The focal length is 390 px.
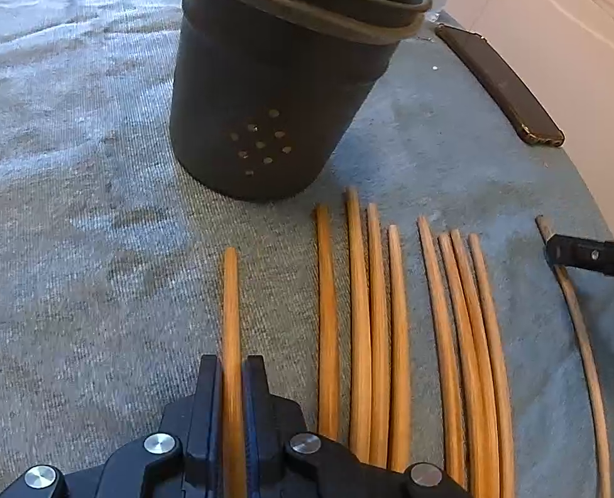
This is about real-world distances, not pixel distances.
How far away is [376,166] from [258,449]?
16.0 cm

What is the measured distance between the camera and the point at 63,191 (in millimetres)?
133

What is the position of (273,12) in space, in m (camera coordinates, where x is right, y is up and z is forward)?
(-0.006, 0.062, 0.087)

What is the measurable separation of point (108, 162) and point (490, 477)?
0.213 metres

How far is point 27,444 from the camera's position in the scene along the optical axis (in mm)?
87

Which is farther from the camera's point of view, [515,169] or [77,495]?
[515,169]

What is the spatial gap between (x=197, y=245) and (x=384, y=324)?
0.080 metres

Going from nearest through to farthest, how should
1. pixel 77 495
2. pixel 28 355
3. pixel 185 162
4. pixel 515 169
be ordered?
pixel 77 495 → pixel 28 355 → pixel 185 162 → pixel 515 169

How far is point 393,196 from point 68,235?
0.152m

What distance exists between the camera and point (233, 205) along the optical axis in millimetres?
159

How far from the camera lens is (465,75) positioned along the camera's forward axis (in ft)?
1.030

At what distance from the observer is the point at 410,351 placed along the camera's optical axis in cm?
15.4

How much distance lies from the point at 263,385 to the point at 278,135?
0.081m

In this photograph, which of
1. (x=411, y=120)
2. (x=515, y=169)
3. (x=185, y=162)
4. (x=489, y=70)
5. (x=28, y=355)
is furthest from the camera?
(x=489, y=70)

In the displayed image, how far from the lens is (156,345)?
0.395 feet

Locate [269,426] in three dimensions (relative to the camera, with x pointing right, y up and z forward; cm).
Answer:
(-0.7, -4.1, 8.2)

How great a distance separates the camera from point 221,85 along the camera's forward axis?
0.115 meters

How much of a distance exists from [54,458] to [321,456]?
0.087m

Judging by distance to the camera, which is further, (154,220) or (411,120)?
(411,120)

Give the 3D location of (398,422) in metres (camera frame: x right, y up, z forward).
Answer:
(0.037, -0.064, 0.133)

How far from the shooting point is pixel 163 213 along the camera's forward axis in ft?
0.478

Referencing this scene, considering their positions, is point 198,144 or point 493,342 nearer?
point 198,144

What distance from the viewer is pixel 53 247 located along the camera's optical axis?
12.2cm
